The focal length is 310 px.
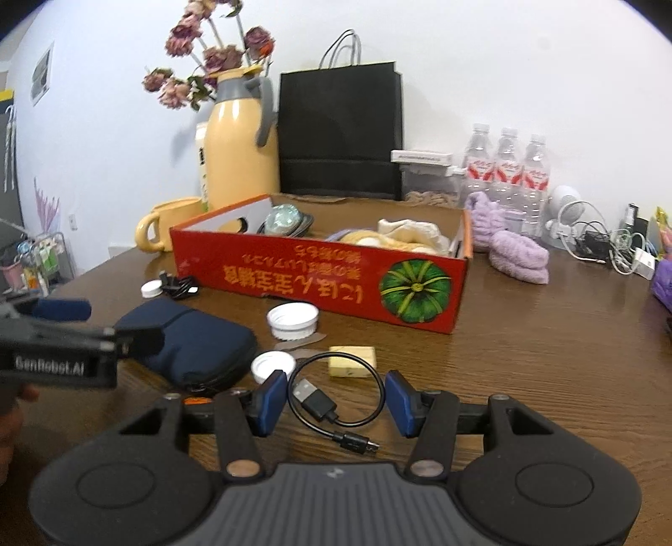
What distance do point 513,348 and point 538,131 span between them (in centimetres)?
54.6

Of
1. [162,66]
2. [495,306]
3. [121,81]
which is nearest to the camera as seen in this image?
[495,306]

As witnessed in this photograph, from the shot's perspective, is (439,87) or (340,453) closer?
(340,453)

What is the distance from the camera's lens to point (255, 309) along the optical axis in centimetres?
30.0

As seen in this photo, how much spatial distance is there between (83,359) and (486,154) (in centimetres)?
68.0

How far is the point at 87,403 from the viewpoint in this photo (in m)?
0.17

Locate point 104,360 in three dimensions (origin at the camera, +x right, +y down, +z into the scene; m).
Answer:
(-0.095, 0.024, 0.101)

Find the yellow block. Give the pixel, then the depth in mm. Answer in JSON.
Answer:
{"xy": [350, 365], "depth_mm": 210}

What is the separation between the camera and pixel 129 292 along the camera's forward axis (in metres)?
0.34

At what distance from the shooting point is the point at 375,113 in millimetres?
498

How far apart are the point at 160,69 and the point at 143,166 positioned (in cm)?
43.4

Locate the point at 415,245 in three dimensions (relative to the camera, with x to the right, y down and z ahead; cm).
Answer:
(7.2, -5.3, 27.8)

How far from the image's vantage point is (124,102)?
0.76m

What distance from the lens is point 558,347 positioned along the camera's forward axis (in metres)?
0.24

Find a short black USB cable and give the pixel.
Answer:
[336,399]

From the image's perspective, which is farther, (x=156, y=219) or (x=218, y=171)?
(x=218, y=171)

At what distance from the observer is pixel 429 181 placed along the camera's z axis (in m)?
0.52

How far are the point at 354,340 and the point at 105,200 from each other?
1.32m

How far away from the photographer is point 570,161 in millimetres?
483
